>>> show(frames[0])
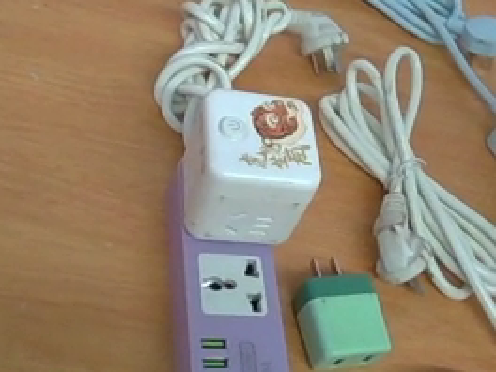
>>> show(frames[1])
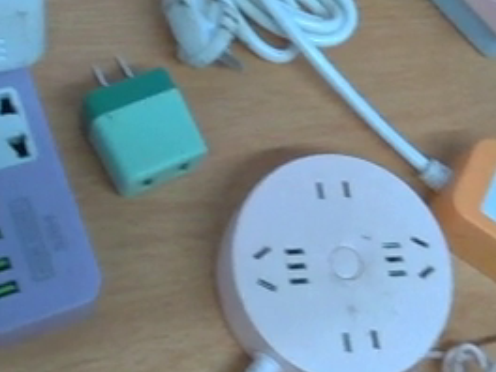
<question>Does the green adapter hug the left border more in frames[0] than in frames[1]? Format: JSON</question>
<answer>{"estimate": "no"}</answer>
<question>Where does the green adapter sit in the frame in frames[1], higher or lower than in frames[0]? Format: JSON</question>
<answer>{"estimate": "higher"}</answer>
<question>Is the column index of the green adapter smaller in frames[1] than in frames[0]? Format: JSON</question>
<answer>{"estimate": "yes"}</answer>
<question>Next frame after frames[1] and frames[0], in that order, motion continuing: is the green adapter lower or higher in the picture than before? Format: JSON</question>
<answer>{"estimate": "lower"}</answer>
